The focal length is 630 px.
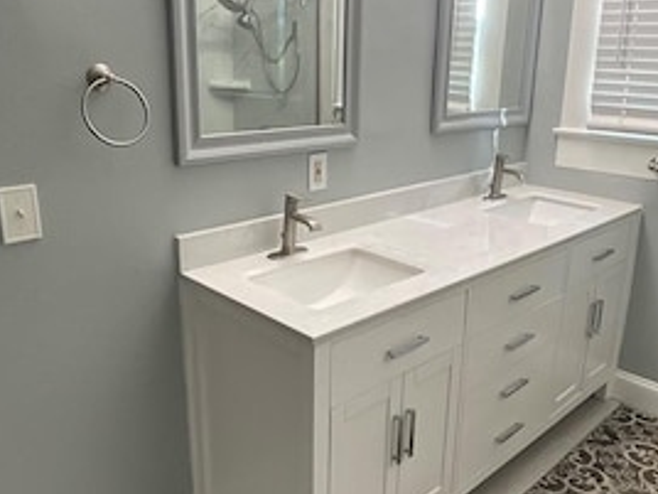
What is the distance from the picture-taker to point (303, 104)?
5.94 ft

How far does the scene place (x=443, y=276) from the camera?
1610mm

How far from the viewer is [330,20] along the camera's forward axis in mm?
1804

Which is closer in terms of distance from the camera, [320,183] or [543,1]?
[320,183]

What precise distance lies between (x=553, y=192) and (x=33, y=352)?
1974mm

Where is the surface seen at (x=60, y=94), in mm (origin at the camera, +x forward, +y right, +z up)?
(1349, -569, 327)

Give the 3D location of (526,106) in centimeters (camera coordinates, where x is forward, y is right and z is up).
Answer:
(255, 82, 58)

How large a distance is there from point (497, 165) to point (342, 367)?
133cm

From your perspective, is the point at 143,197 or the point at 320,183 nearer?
the point at 143,197

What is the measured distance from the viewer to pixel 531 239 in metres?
1.91

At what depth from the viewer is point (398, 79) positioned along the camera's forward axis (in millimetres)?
2049

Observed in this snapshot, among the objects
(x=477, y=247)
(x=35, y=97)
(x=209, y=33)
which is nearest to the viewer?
(x=35, y=97)

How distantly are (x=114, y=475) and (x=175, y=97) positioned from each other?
972 mm

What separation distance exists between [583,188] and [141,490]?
6.33 ft

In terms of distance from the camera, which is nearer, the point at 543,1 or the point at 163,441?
the point at 163,441

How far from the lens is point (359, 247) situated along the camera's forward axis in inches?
73.0

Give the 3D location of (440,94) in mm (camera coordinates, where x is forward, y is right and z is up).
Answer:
(2182, 397, 540)

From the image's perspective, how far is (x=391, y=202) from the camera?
6.99 ft

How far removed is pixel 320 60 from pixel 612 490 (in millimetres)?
1656

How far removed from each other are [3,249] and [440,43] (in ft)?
4.89

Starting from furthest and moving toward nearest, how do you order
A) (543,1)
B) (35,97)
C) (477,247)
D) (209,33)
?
1. (543,1)
2. (477,247)
3. (209,33)
4. (35,97)

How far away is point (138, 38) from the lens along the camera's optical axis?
1.43 metres

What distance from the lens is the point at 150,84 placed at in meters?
1.47
